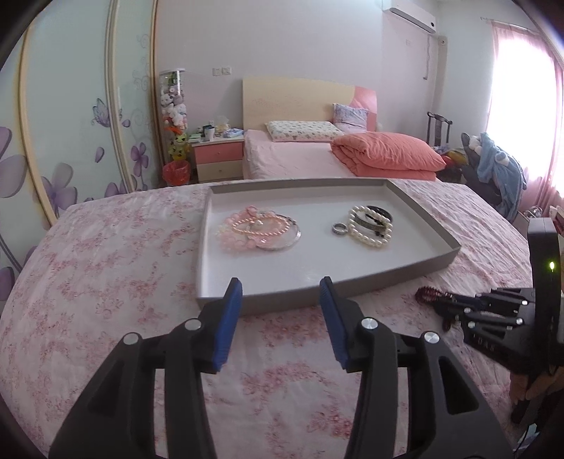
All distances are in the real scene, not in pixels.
The Euclidean distance from the point at [353, 319] to the point at [248, 211] measures ten inches.
The distance separating the point at [331, 330] and the point at [190, 334] is roughly two inches.
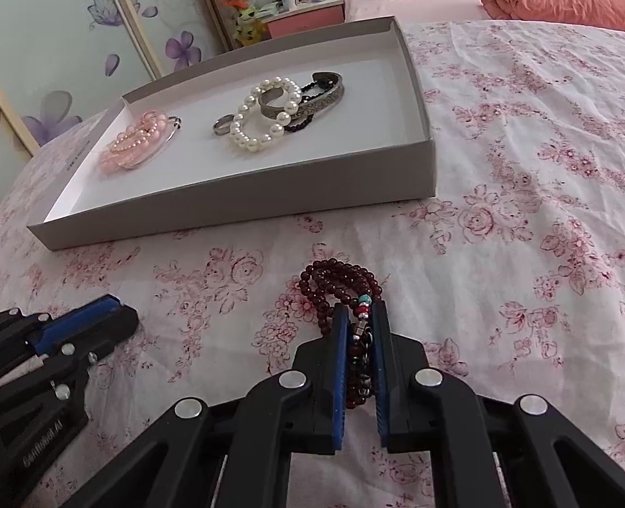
The Euclidean distance from the point at [430, 278] to the point at [437, 180] measures two inches.
The distance separating the point at [113, 431] and the point at [191, 297] is roughly three inches.
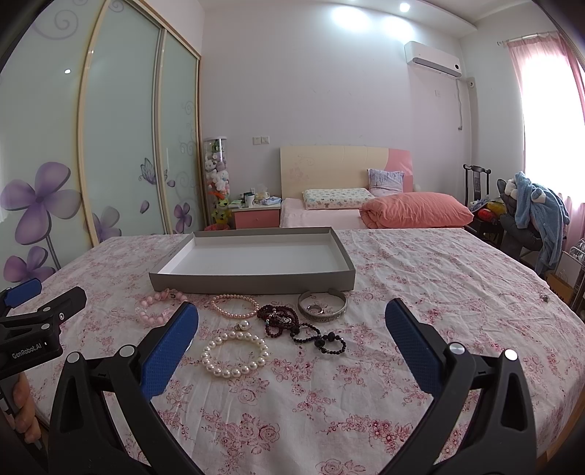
The Euclidean distance from the point at [250, 265] to the point at [469, 127] measures one hundred thirty-five inches.
The distance separating the point at [356, 159] and the point at [280, 169] is roughly thirty-two inches.
